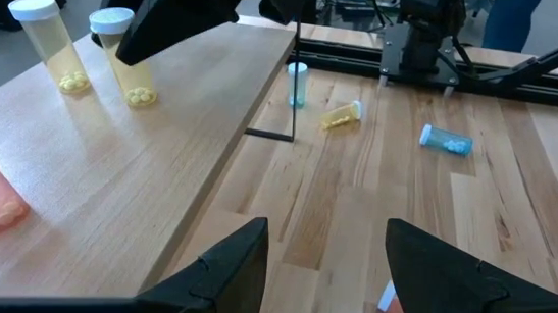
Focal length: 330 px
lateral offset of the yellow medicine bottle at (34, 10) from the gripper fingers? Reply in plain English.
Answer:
My estimate is 18.5 cm left.
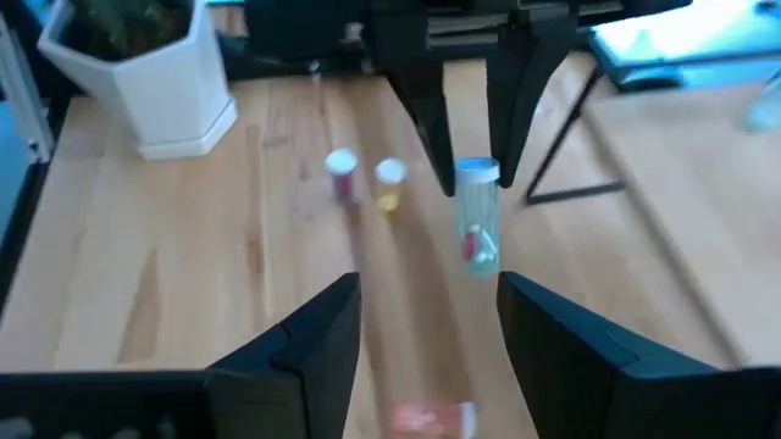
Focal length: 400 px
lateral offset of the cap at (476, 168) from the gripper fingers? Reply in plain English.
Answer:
My estimate is 2.6 cm right.
